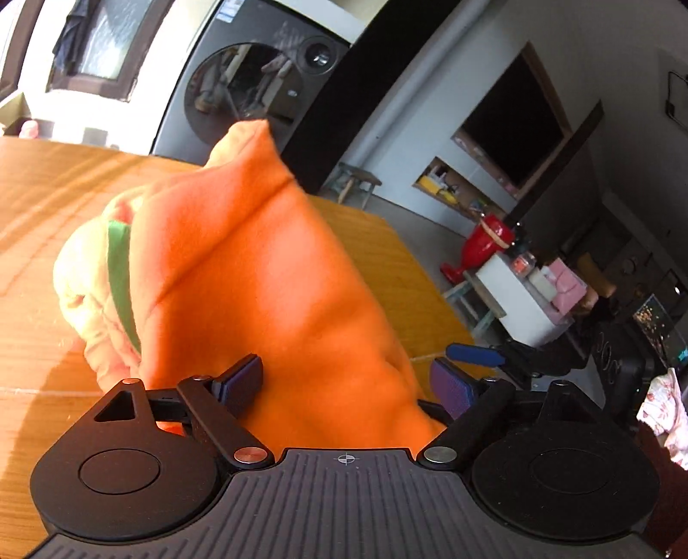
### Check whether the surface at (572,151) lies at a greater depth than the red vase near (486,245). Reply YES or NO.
YES.

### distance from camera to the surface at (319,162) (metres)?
1.60

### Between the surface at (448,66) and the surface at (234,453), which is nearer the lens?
surface at (234,453)

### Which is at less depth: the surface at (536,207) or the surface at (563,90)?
surface at (563,90)

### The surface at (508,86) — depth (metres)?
2.10

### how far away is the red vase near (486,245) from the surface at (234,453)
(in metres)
2.05

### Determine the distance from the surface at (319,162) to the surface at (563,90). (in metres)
2.85

